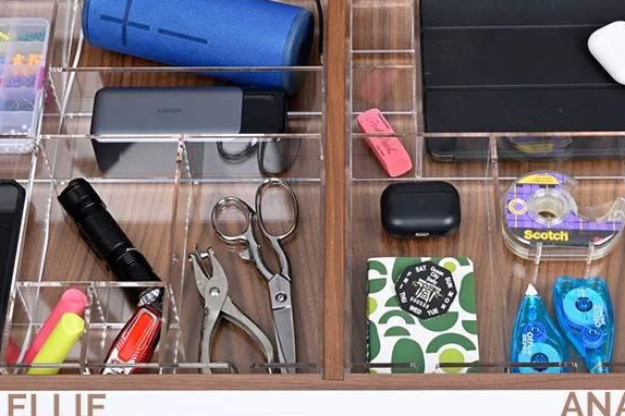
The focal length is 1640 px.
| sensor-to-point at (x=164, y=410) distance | 1.18 m. |
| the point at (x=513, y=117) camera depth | 1.33 m. |
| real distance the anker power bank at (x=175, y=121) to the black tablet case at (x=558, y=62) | 0.32 m. |
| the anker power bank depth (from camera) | 1.32 m. |
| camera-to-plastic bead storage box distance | 1.37 m. |
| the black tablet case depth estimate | 1.36 m. |
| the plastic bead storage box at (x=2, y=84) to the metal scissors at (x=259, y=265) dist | 0.27 m. |
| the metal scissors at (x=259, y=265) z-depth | 1.30 m. |
